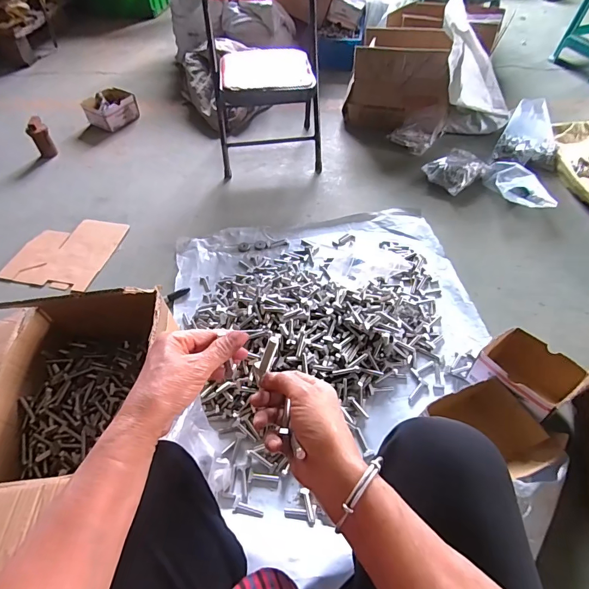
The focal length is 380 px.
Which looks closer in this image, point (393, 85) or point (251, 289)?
point (251, 289)

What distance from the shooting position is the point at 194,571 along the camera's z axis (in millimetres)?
301

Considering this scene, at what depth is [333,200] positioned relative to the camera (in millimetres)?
1169

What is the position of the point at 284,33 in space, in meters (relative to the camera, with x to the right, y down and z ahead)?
(-0.043, -1.167, 1.700)

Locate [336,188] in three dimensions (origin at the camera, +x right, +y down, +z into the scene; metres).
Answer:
(0.134, -0.340, 1.220)

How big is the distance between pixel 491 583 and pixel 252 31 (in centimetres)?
197.5

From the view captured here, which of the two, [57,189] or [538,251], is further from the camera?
[57,189]

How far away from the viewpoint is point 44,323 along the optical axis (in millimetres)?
750

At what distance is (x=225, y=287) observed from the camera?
0.954m

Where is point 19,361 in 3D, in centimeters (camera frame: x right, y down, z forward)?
(-49.8, 12.2, 68.8)

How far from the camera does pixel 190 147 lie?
1.435 metres

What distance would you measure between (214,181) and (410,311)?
81.8 cm

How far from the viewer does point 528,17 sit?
2124 millimetres

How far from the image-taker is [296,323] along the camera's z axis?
802 millimetres

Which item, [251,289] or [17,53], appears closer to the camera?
[251,289]

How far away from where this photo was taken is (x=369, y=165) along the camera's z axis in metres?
1.327

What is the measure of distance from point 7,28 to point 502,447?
104.51 inches

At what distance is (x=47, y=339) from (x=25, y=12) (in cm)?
209.6

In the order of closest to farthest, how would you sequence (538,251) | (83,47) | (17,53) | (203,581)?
(203,581) < (538,251) < (17,53) < (83,47)

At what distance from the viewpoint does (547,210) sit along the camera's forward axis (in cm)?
109.5

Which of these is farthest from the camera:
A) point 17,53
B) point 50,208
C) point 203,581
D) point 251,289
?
point 17,53

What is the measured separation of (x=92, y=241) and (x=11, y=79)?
138.3 centimetres

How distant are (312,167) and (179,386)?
3.659ft
